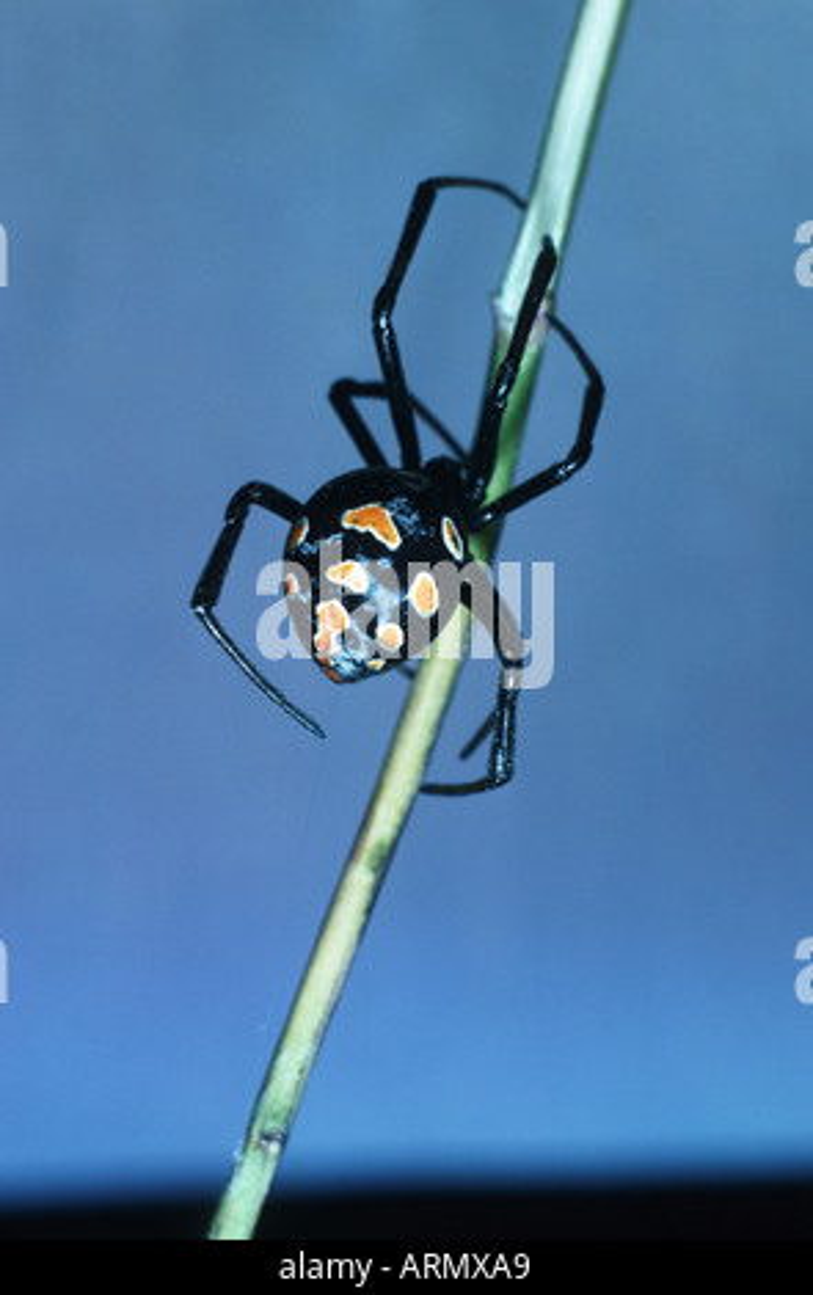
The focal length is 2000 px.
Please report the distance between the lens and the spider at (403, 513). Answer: Roughly 10.8 centimetres from the viewpoint.
